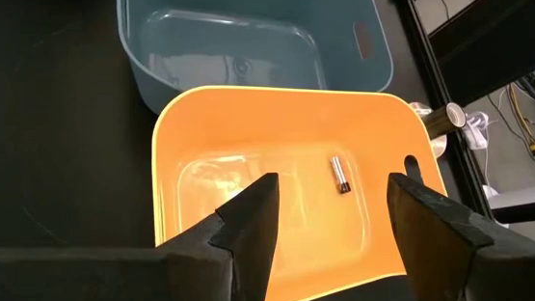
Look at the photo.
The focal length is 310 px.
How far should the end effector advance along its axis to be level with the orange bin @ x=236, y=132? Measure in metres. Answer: 0.228 m
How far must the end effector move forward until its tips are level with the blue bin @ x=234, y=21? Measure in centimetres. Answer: 36.2 cm
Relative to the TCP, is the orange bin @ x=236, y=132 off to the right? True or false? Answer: false
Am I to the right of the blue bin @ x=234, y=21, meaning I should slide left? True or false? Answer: true
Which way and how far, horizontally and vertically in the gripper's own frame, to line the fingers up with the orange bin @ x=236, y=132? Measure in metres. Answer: 0.080 m to the left, 0.065 m down
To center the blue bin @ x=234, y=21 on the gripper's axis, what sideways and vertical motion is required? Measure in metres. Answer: 0.100 m to the left, 0.049 m up
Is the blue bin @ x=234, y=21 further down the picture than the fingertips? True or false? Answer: false
